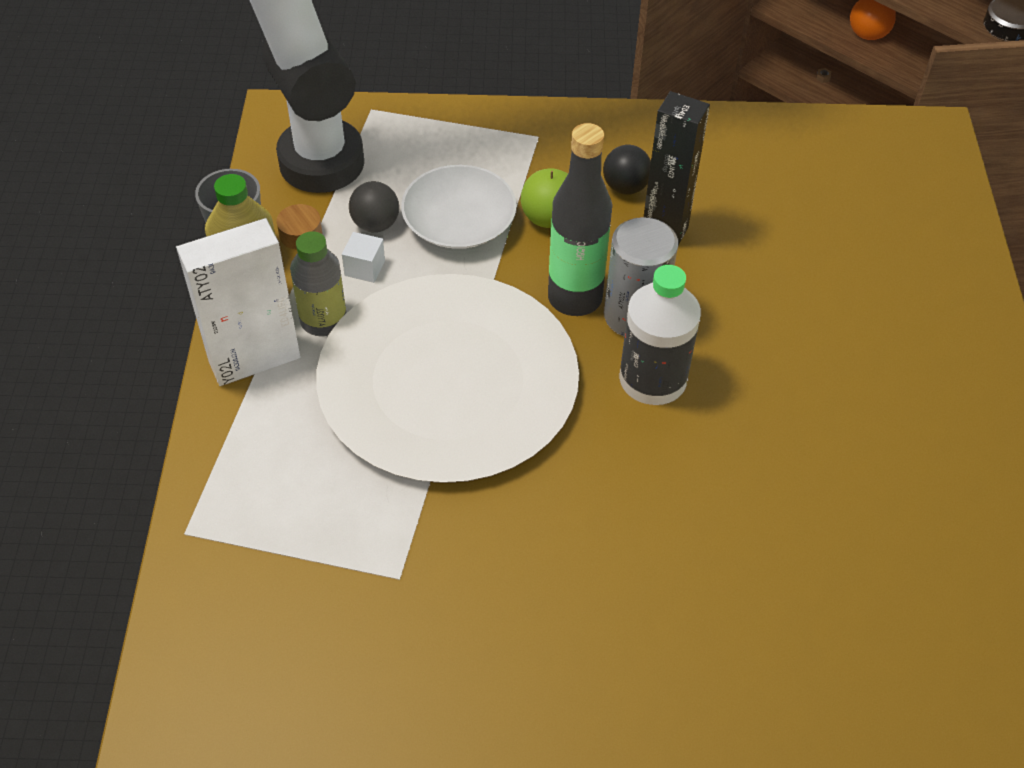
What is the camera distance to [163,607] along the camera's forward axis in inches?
45.62

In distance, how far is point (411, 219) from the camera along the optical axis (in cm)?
143.1

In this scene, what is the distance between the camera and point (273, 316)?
1266 mm

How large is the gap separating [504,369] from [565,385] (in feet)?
0.23

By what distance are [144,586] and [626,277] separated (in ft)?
1.80

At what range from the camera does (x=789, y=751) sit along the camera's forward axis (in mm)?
1085

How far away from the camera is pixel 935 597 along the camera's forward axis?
3.856ft

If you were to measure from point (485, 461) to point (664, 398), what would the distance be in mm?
198

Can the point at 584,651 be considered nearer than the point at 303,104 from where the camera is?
Yes

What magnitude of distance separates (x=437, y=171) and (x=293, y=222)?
0.18 meters

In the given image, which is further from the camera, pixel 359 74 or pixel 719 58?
pixel 359 74

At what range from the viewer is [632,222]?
4.233 ft

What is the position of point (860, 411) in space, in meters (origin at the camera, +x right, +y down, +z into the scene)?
(0.355, 0.028, 1.302)

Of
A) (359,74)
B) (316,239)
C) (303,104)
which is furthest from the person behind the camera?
(359,74)

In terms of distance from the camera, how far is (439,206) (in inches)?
57.62

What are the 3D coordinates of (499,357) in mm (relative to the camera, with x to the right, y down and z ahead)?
(-13, -28, 1331)

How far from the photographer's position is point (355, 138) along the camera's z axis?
148.5cm
